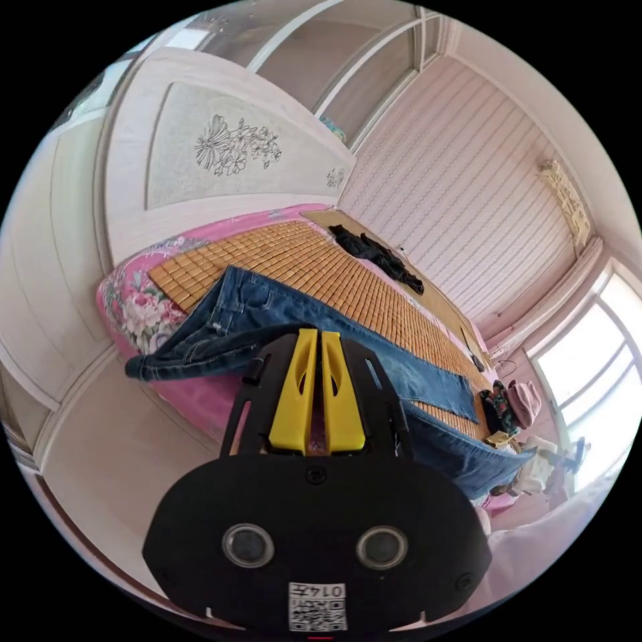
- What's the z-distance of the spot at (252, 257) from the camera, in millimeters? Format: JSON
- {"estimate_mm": 529}
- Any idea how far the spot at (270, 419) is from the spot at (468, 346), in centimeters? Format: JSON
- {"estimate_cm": 154.9}
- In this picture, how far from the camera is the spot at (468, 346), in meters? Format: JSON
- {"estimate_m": 1.154}
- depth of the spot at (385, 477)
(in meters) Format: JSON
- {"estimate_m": 0.044}
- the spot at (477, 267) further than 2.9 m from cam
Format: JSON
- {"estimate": false}
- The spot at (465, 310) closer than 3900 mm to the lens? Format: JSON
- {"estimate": true}
